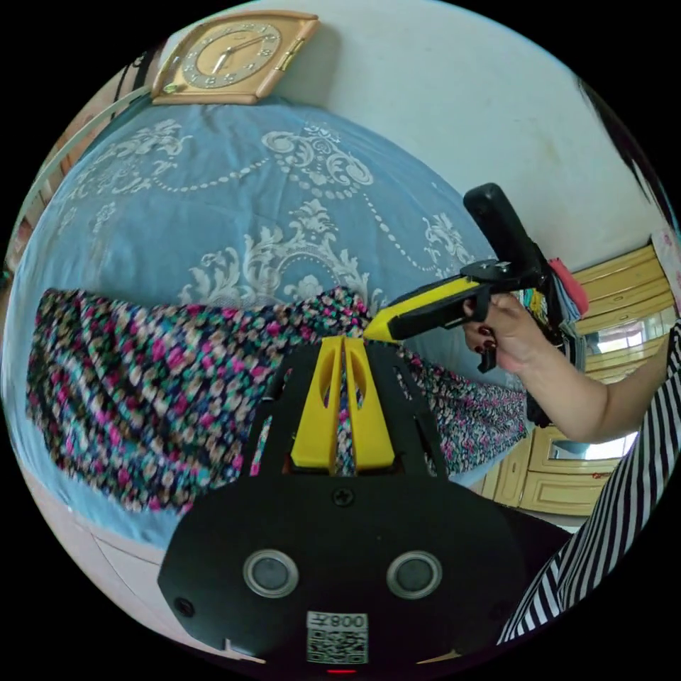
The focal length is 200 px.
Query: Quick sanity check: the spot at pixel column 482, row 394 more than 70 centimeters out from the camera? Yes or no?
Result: no
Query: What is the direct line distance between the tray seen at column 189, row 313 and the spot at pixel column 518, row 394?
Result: I'd need a view that shows the tray, and this one doesn't.
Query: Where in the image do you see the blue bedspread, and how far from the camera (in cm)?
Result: column 234, row 191, 19.2 centimeters
